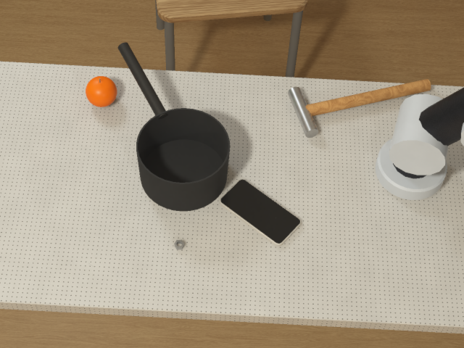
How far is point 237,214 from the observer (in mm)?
1648

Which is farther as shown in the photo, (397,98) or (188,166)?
(397,98)

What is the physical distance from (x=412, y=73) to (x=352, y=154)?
1410mm

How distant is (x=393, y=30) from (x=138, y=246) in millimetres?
1840

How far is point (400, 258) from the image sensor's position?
1617 mm

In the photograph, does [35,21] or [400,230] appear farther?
[35,21]

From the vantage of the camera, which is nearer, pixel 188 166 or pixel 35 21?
pixel 188 166

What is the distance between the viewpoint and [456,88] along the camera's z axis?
1.845 meters

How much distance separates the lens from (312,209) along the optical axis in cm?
166.8

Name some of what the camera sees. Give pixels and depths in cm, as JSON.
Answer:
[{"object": "phone", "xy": [260, 212], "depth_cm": 165.2}]

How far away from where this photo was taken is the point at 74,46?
3.086m

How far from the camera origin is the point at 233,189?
1678 millimetres

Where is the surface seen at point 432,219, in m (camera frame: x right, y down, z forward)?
(0.371, 0.084, 1.665)

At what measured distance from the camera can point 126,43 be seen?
1.720 m

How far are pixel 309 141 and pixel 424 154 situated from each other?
26.0cm

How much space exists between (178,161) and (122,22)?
1.551m

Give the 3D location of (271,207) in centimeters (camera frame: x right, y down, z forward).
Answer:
(7.3, 6.2, 165.8)

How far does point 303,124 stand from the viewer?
1755mm
